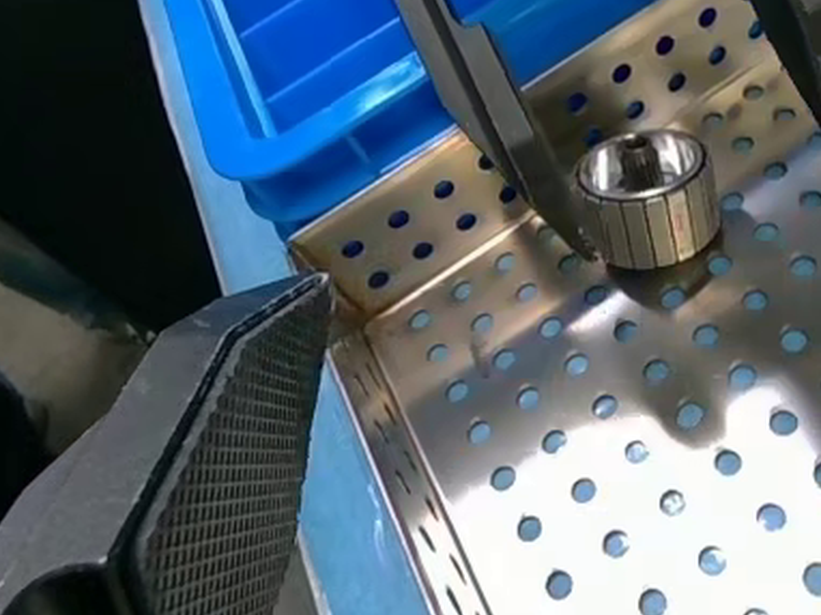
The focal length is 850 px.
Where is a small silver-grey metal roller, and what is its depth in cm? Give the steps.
Location: (645, 183)
Endpoints: (635, 134), (661, 265)
Size in the image = √((661 - 635)² + (265 - 134)²) = 134 px
Actual size ≈ 3.4 cm
Depth = focal length · actual size / size in the image = 850 · 3.4 / 134 = 21.6 cm
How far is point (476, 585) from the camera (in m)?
0.188
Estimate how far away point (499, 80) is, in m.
0.171
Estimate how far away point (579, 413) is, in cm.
20.5
